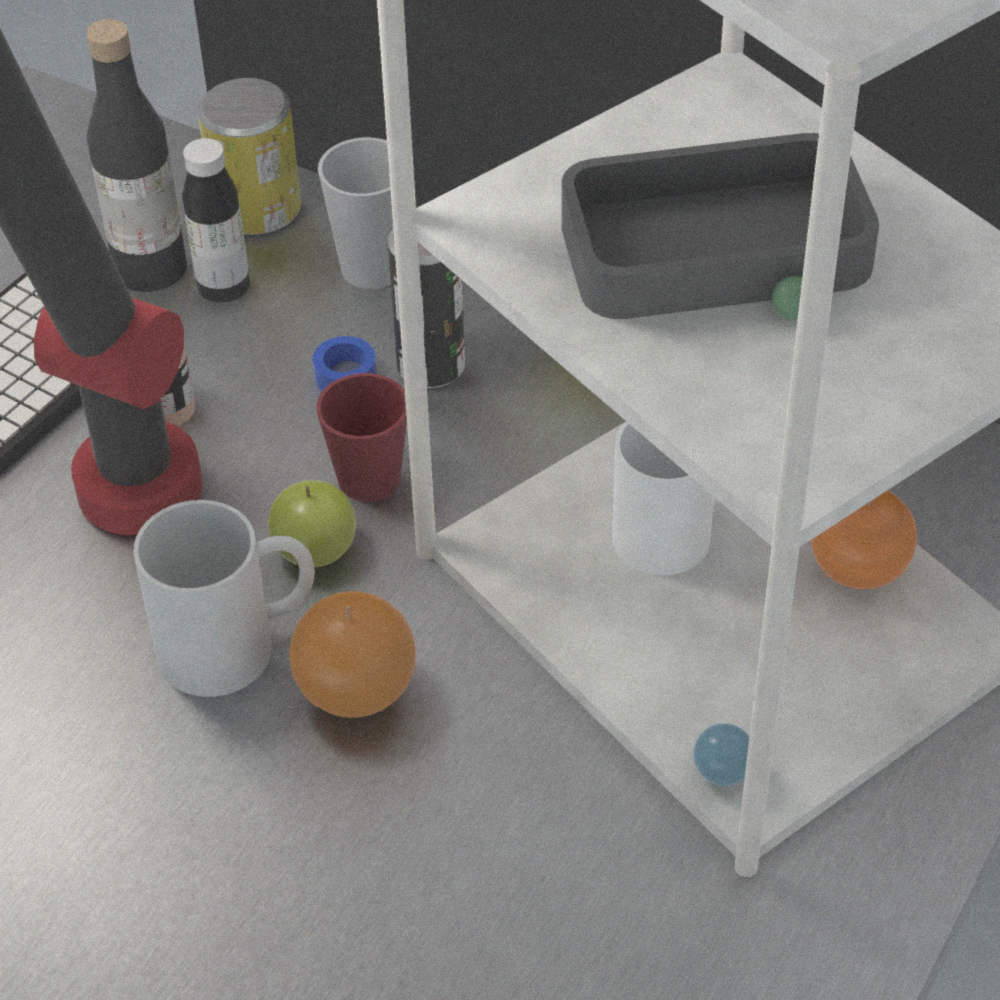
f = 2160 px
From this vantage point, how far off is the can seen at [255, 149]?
1.71 m
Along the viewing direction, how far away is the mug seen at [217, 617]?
1.40 m
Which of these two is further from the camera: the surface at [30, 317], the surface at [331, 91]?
the surface at [331, 91]
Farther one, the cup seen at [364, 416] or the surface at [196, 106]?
the surface at [196, 106]
